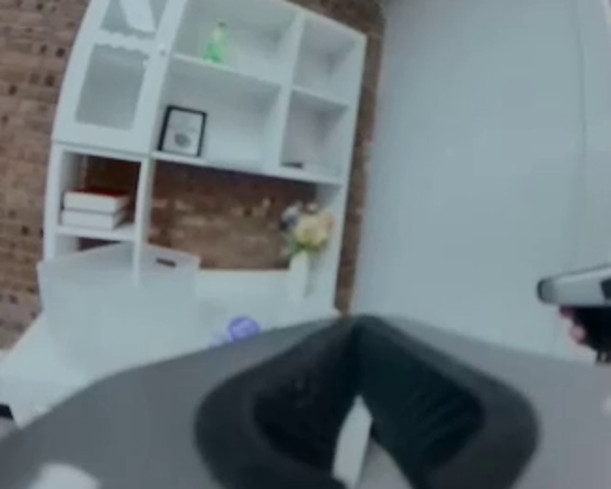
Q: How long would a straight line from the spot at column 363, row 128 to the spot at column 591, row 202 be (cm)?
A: Somewhere around 111.8 cm.
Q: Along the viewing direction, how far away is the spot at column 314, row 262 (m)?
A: It's roughly 1.297 m from the lens.
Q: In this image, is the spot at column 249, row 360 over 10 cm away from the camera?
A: nope
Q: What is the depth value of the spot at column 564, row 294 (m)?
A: The depth is 0.191 m.
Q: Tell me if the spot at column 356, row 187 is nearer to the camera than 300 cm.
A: yep
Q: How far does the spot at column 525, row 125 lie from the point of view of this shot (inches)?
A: Somewhere near 26.5 in.
